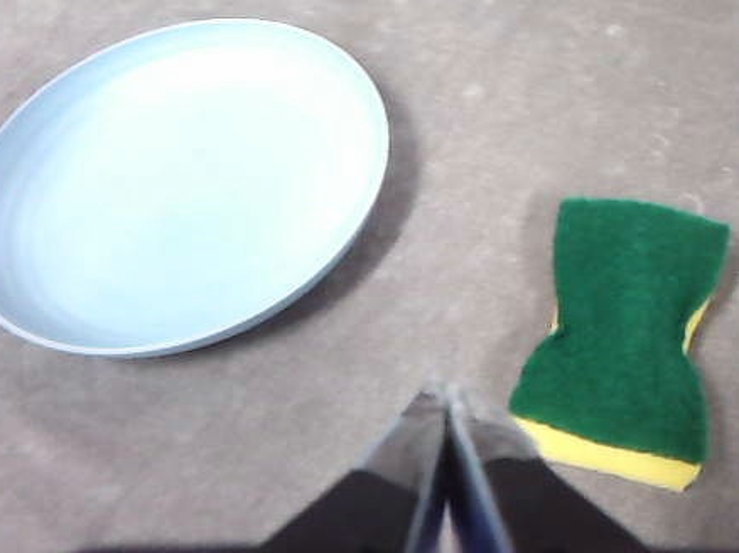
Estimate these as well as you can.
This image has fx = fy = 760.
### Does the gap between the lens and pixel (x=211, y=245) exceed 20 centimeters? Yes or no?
yes

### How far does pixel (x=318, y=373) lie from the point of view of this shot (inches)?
12.6 inches, roughly.

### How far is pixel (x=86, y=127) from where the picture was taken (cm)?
About 41.1 centimeters.

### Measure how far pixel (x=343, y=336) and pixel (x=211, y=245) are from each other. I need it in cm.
approx 7.9 centimeters

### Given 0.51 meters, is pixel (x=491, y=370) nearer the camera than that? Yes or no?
yes

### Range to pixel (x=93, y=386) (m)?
0.337 meters or so.

